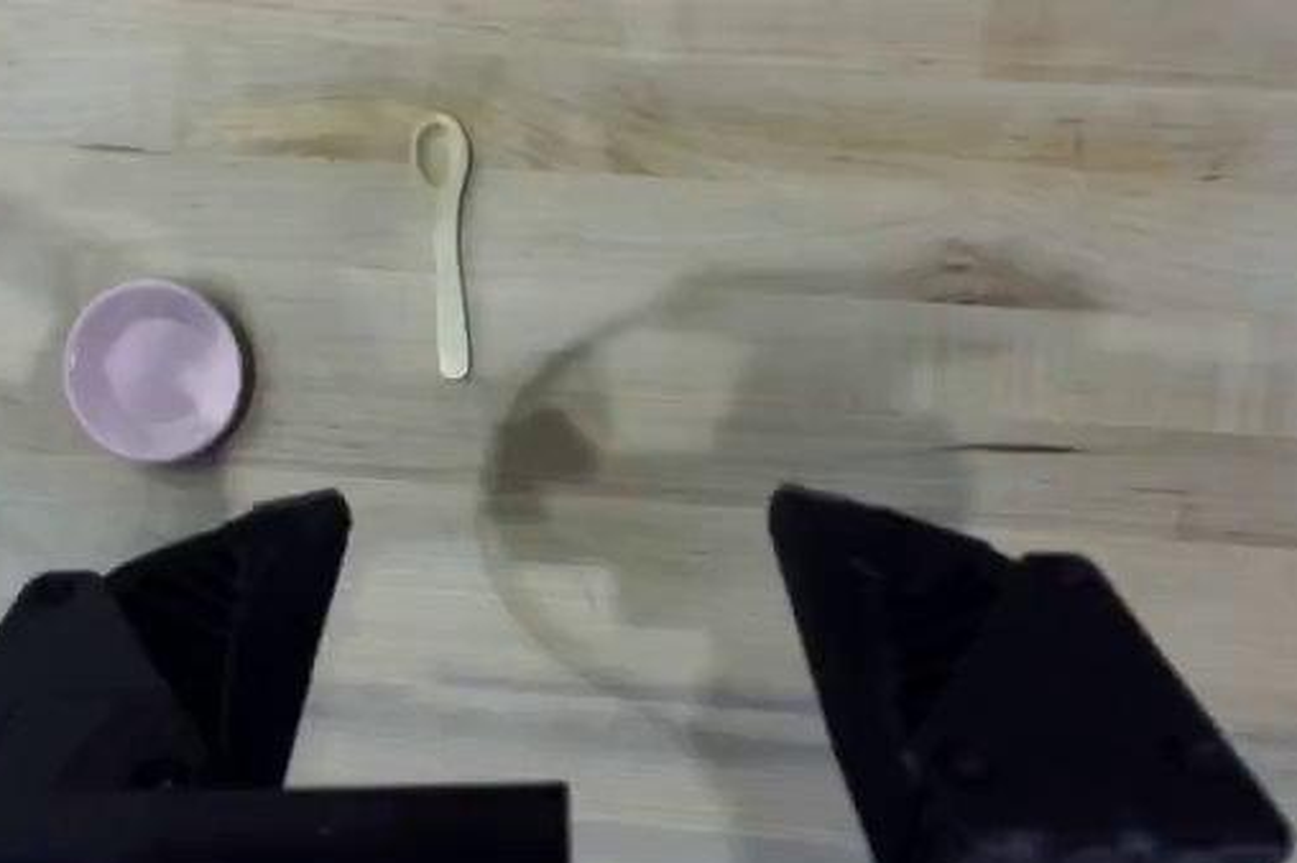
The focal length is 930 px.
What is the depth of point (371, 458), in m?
0.41
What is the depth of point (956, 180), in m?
0.38
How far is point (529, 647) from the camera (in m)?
0.41
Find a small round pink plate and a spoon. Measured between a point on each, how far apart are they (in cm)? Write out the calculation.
Small round pink plate: pixel (157, 356), depth ≈ 40.7 cm
Spoon: pixel (440, 154), depth ≈ 39.5 cm
Gap in the image plane ≈ 15.1 cm
Depth gap = 40.7 - 39.5 = 1.2 cm
Distance = √(gap in the image plane² + depth gap²) = √(15.1² + 1.2²) = 15.1 cm
